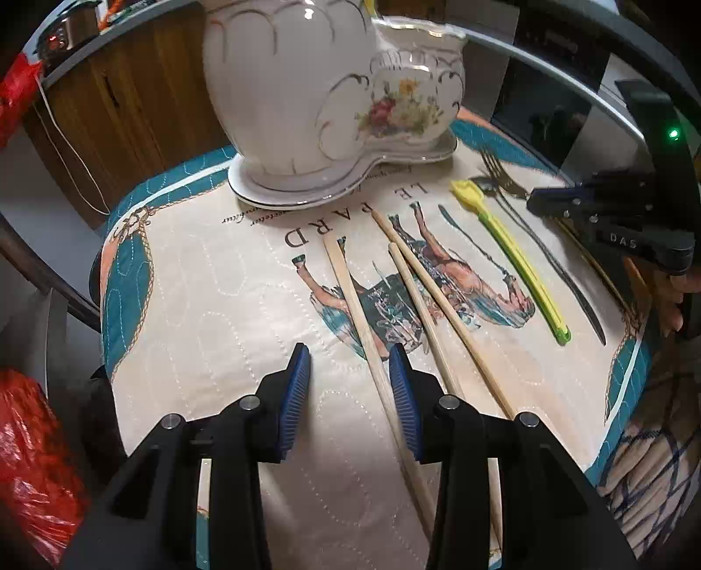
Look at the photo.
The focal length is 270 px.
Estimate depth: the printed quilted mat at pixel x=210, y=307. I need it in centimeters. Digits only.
13.5
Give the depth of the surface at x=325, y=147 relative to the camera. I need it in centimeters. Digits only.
12.8
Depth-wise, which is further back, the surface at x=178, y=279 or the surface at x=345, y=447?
surface at x=178, y=279
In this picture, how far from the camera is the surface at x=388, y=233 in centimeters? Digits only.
16.0
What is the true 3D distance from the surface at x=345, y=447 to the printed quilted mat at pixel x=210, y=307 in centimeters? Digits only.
10.0
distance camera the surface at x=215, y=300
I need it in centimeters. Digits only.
13.7
